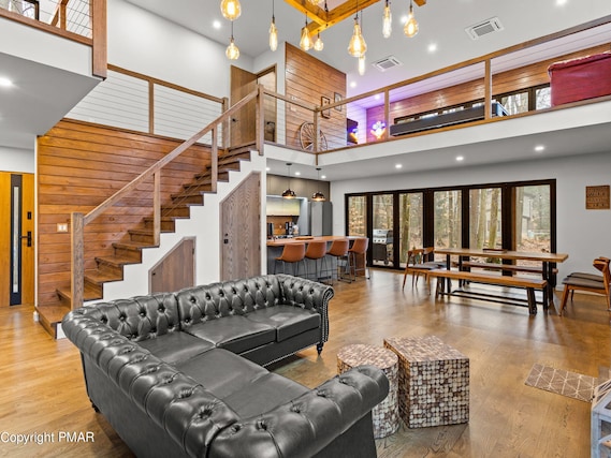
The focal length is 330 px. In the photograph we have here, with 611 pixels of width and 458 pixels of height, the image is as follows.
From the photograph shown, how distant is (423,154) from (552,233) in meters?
3.09

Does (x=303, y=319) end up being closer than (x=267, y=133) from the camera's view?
Yes

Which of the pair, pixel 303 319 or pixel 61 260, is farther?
pixel 61 260

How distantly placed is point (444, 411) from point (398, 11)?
6.78 m

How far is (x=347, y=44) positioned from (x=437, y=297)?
19.7ft

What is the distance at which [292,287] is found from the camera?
3426mm

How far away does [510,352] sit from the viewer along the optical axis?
3.33 metres

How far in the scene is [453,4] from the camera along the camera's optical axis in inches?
236

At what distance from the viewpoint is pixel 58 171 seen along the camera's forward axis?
15.3 ft

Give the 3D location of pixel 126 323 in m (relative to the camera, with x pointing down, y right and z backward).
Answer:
(0.71, -1.34, -2.41)

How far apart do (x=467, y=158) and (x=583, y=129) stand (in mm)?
2114

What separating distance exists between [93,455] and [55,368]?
5.02 ft

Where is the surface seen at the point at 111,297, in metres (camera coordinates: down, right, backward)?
(0.85, -2.42, -4.01)

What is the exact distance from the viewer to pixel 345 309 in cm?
490

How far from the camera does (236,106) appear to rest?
5378 mm

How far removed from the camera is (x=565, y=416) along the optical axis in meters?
2.23

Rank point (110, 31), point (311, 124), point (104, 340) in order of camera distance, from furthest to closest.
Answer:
1. point (311, 124)
2. point (110, 31)
3. point (104, 340)

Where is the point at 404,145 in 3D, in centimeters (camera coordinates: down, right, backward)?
(-150, 177, -586)

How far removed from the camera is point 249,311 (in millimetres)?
3214

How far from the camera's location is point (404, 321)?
432cm

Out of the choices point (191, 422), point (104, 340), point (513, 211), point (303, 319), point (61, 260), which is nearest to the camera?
point (191, 422)

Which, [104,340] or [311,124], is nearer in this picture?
[104,340]

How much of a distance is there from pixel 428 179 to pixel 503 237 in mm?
2139
